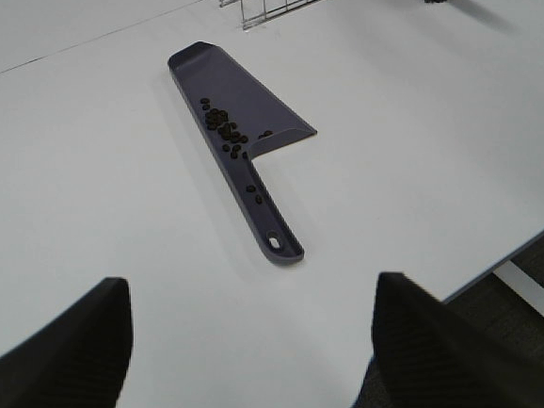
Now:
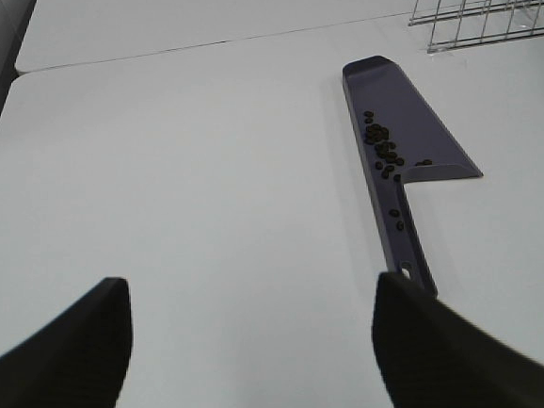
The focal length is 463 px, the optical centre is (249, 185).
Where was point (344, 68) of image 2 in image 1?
[169, 61]
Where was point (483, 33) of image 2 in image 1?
[286, 1]
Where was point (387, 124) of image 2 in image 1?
[224, 107]
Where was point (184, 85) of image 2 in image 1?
[2, 116]
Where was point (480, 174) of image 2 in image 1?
[315, 132]
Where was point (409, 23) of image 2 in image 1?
[220, 4]
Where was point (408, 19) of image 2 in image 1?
[218, 0]
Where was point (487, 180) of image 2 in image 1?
[322, 136]
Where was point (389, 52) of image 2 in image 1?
[208, 36]
